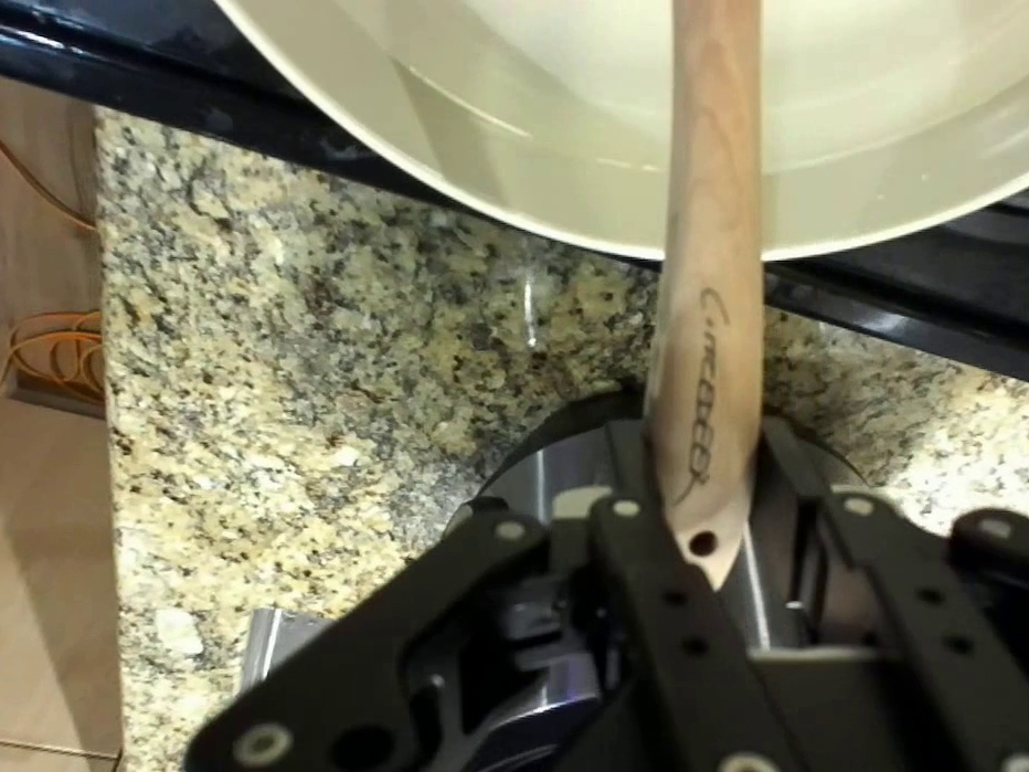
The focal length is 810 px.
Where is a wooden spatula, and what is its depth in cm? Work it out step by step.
Pixel: (706, 368)
Endpoints: (660, 288), (762, 295)
Size in pixels = sqrt((762 - 660)^2 + (295 - 288)^2) = 102 px
Real size ≈ 2.0 cm
Depth = focal length * real size / size in pixels = 810 * 2.0 / 102 = 15.9 cm
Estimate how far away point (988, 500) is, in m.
0.489
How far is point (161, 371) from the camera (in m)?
0.425
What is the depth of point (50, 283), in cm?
142.8
